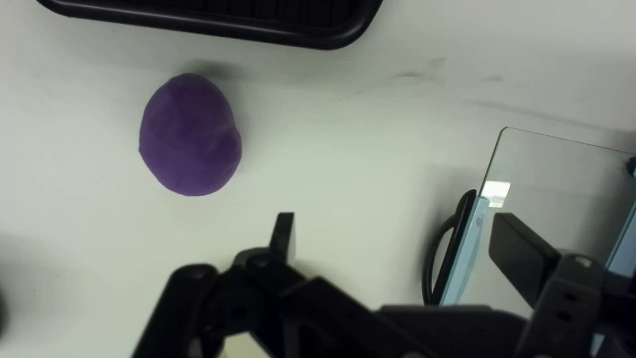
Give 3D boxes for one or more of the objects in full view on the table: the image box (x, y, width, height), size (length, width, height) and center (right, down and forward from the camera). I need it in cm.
- purple clay ball: [139, 74, 102, 122], [7.8, 6.3, 6.3], [-8.9, -3.3, 26.8] cm

